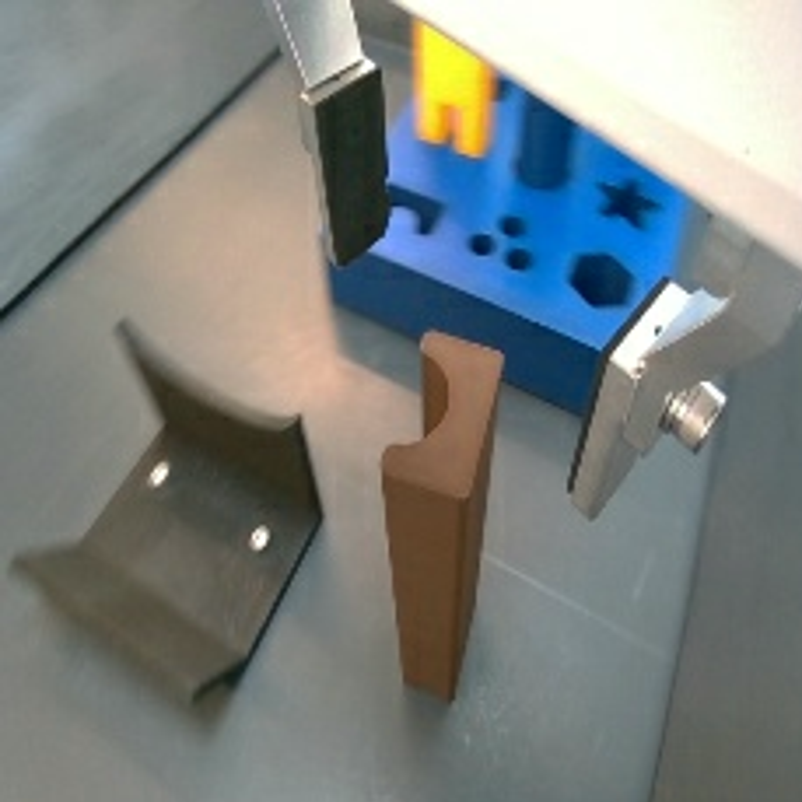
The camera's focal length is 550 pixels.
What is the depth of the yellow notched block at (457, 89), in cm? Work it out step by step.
Physical size ≈ 5.8 cm
Opposite edges: (415, 89), (492, 89)
Apparent size = 492 - 415 = 77 px
Depth = focal length * physical size / apparent size = 550 * 5.8 / 77 = 41.4 cm
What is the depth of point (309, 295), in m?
0.419
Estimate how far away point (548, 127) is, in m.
0.369
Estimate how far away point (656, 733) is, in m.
0.278
